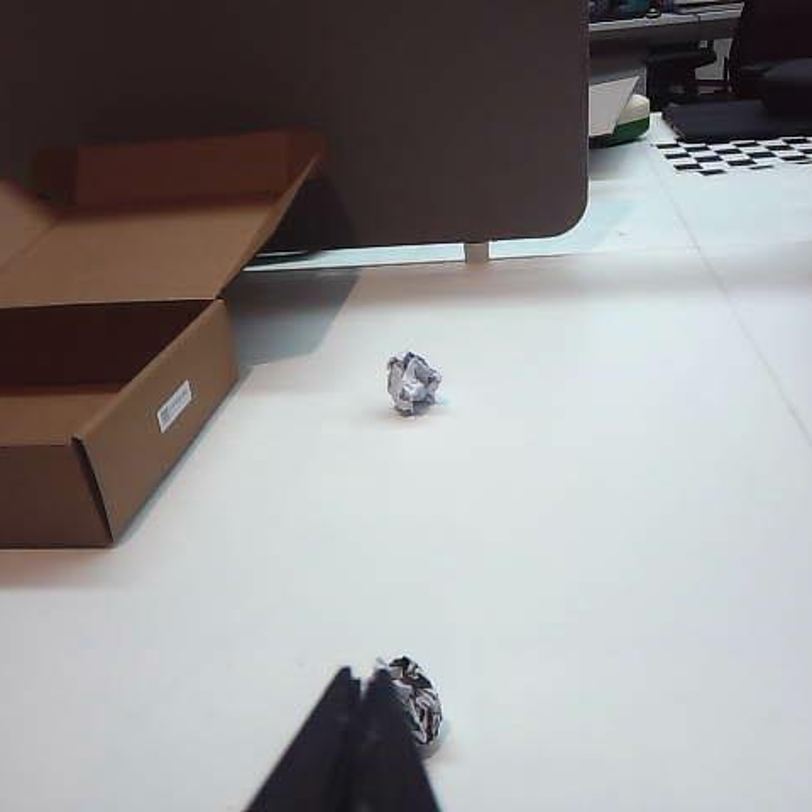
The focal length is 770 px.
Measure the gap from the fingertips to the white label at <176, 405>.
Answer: 382 mm, roughly.
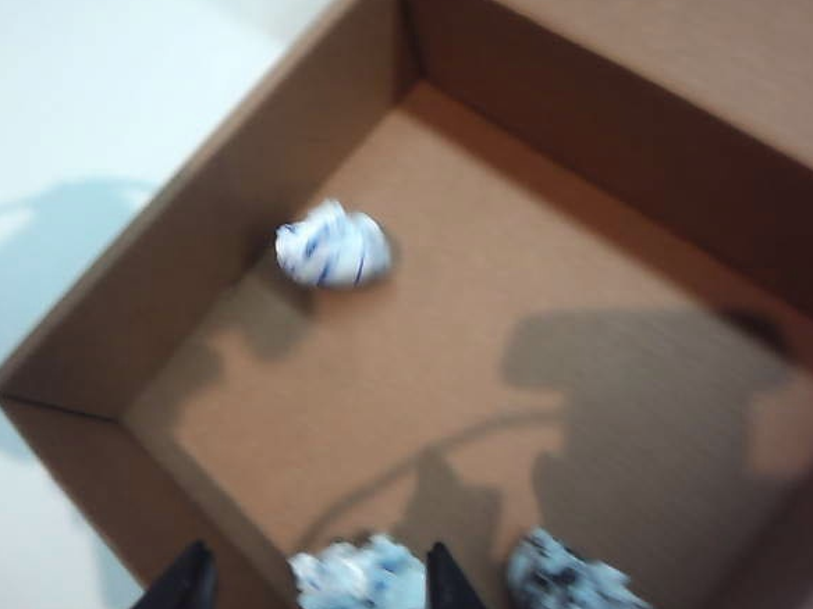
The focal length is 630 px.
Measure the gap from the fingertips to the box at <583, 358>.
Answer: 145 mm, roughly.
